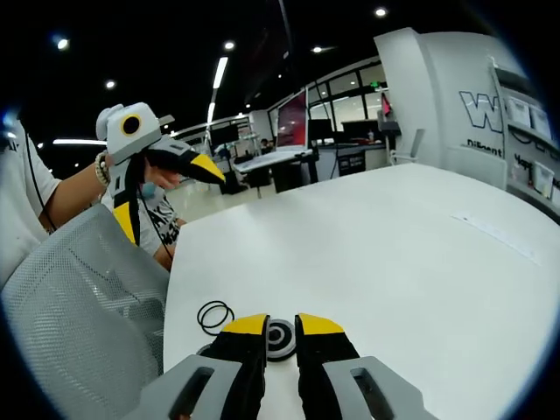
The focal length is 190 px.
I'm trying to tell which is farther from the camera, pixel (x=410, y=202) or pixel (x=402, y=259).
pixel (x=410, y=202)
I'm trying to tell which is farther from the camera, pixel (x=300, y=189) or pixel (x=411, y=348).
pixel (x=300, y=189)
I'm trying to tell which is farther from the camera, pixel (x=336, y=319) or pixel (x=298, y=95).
pixel (x=298, y=95)
